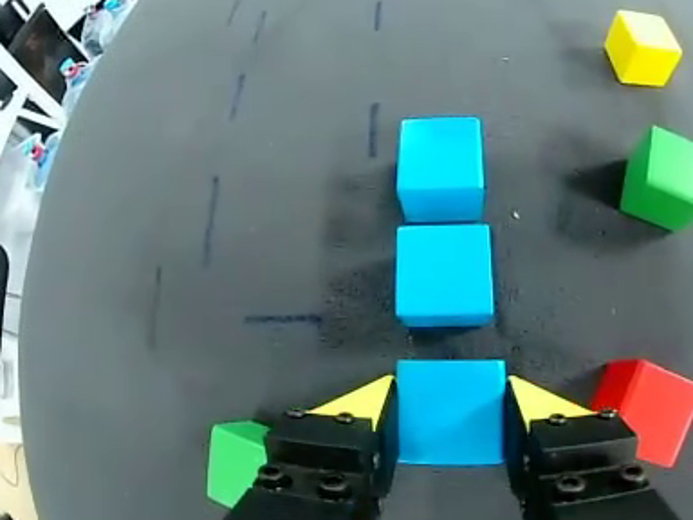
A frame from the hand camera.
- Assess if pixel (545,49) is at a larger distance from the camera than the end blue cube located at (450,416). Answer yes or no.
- Yes
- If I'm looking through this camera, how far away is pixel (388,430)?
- 0.090 m
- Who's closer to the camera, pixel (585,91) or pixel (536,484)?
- Pixel (536,484)
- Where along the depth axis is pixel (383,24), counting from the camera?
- 0.195 m
